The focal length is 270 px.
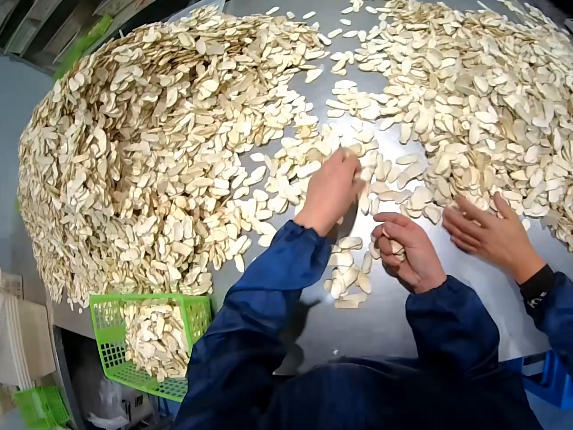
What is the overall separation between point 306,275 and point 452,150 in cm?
31.6

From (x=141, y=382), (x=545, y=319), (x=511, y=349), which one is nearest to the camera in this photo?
(x=545, y=319)

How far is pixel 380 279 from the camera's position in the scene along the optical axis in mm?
418

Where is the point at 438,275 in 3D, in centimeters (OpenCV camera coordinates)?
(21.4, 8.1, 33.4)

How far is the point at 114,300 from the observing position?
57.6cm

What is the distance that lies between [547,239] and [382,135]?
368mm

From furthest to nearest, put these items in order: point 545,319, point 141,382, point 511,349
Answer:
1. point 141,382
2. point 511,349
3. point 545,319

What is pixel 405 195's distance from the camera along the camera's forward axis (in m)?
0.423

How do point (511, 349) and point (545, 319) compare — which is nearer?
point (545, 319)

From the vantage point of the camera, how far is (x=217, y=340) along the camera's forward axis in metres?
0.321

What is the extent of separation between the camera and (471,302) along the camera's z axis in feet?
1.015

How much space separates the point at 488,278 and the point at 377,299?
199 millimetres

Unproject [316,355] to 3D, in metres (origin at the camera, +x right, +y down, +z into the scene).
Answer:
(0.050, 0.244, 0.428)

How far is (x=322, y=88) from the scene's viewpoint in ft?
1.704

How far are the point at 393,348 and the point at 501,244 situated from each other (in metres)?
0.246

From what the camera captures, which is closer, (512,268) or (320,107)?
(512,268)

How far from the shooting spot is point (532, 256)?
281mm

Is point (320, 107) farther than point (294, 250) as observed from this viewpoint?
Yes

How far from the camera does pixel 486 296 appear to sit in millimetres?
346

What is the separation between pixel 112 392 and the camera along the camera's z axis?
1.034 m

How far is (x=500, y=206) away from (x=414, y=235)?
14.6 centimetres

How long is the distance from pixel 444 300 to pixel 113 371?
2.442 feet

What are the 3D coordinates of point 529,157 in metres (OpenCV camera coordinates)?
(0.404, -0.116, 0.318)
